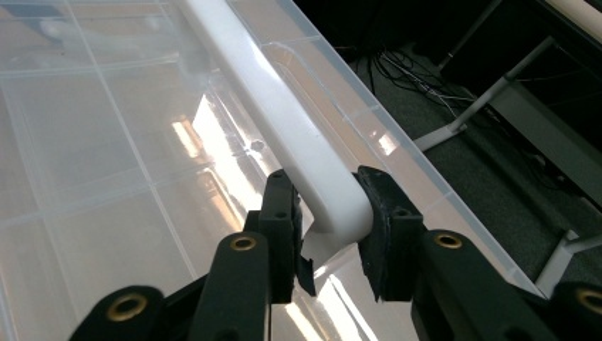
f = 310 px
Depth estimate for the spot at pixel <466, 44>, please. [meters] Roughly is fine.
1.8
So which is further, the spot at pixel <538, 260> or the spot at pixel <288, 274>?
spot at pixel <538, 260>
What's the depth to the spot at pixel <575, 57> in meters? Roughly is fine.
0.8
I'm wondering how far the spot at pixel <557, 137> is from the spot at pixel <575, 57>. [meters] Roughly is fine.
0.7
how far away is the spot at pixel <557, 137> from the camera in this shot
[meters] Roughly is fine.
1.3
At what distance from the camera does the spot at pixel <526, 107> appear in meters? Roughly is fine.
1.4
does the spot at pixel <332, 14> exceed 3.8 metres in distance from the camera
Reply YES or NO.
NO.
